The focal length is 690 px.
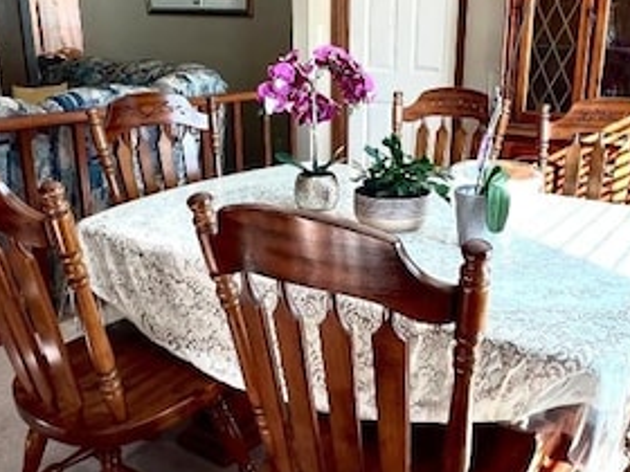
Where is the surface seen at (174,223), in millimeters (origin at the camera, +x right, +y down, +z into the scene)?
(-351, -30, 1734)

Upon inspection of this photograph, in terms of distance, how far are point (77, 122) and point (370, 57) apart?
5.90 ft

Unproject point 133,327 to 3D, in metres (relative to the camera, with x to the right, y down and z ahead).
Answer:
(-0.51, 0.26, 1.95)

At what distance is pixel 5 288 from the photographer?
1374mm

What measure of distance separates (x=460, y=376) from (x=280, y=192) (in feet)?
3.80

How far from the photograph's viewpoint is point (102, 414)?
1.52 m

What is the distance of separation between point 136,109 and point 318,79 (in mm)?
760

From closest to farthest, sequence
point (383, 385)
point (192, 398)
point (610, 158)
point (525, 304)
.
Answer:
1. point (383, 385)
2. point (525, 304)
3. point (192, 398)
4. point (610, 158)

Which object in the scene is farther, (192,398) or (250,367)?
(192,398)

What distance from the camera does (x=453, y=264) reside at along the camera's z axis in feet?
4.70

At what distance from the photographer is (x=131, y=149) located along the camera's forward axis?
2.21 metres

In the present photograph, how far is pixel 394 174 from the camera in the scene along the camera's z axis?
1645 mm

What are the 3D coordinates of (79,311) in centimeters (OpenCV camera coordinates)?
(-46, 15, 135)

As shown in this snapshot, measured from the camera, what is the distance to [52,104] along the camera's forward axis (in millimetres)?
2951

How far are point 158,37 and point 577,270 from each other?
4.95m

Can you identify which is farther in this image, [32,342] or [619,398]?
[32,342]

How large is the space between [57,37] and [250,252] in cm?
964

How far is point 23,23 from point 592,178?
541cm

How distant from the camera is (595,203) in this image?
1930 millimetres

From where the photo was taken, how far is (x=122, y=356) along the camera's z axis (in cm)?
179

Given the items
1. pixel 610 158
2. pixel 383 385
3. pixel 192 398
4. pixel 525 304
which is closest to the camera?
pixel 383 385

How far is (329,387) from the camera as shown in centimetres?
104

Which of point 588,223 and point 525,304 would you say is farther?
point 588,223
